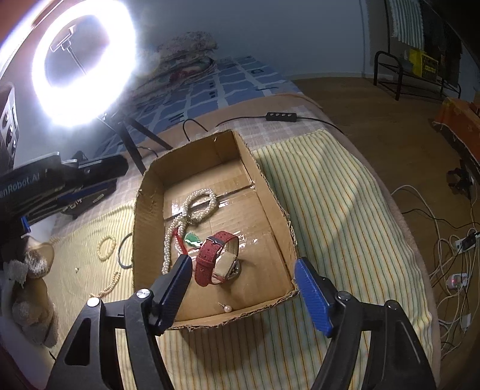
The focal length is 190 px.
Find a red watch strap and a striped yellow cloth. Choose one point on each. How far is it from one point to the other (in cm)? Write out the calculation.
Red watch strap: pixel (210, 248), depth ≈ 17.0 cm
Striped yellow cloth: pixel (347, 230), depth ≈ 20.2 cm
Gap across the image ≈ 16.1 cm
Depth gap = 20.2 - 17.0 = 3.2 cm
Straight-line distance = √(gap across the image² + depth gap²) = √(16.1² + 3.2²) = 16.4 cm
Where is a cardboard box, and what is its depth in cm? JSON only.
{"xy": [219, 161], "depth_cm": 31.9}
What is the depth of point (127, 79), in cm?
72.0
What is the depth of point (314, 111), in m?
0.37
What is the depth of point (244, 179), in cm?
28.4
